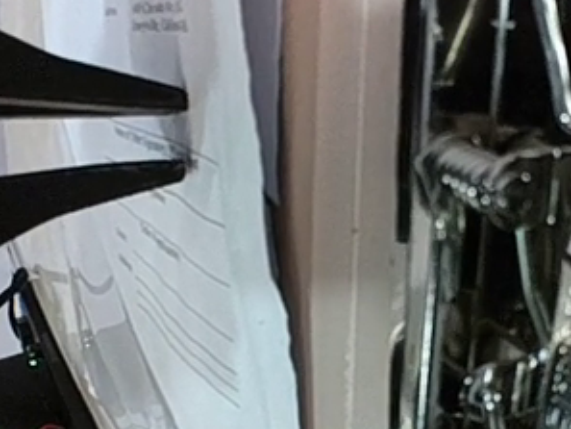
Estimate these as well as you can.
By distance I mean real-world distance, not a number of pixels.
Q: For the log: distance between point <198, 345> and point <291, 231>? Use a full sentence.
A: In the real scene, point <198, 345> and point <291, 231> are separated by 6.2 cm, point to point.
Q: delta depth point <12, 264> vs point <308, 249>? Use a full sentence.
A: Point <12, 264> is farther from the camera than point <308, 249> by 49.3 cm.
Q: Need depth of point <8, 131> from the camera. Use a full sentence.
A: In camera coordinates, point <8, 131> has a depth of 46.8 cm.
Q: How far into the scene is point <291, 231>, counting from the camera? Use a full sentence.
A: Looking through the camera, point <291, 231> is about 11.5 cm away.
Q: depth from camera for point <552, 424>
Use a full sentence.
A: Point <552, 424> sits 6.2 cm from the camera.
